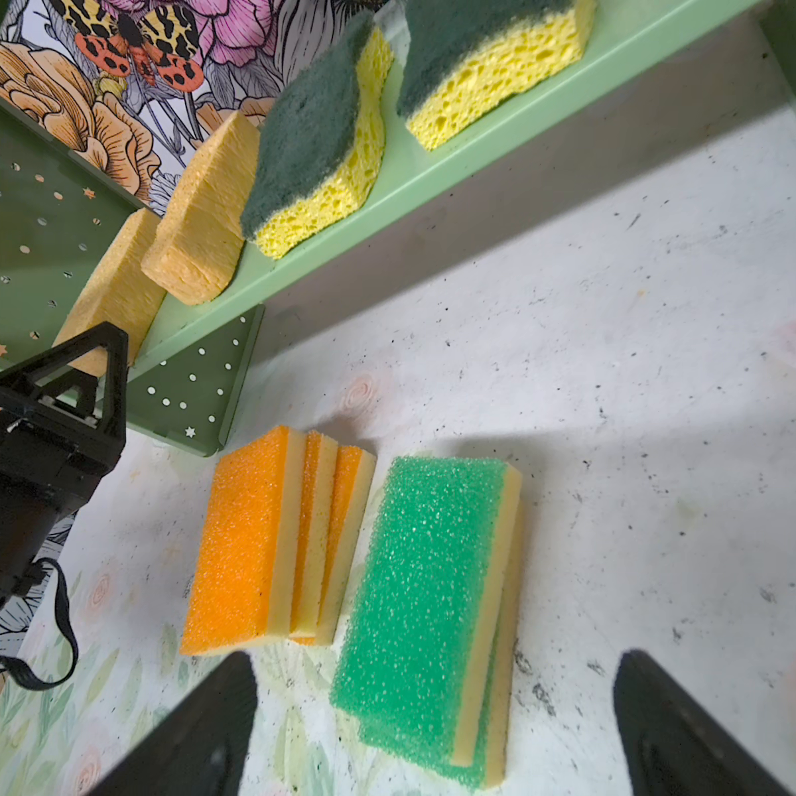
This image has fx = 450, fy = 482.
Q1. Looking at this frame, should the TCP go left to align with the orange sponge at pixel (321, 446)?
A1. Yes.

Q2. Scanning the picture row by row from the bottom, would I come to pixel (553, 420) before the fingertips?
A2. No.

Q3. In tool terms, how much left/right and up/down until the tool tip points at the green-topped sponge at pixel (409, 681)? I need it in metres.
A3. left by 0.009; down by 0.087

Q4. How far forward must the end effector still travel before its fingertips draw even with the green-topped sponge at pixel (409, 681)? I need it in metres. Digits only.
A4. 0.059

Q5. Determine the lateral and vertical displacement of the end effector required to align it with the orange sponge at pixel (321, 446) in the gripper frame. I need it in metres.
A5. left by 0.071; down by 0.059

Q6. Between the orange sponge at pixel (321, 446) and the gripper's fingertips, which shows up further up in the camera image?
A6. The orange sponge at pixel (321, 446).

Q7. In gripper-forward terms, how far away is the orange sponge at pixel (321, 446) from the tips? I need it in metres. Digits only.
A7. 0.195

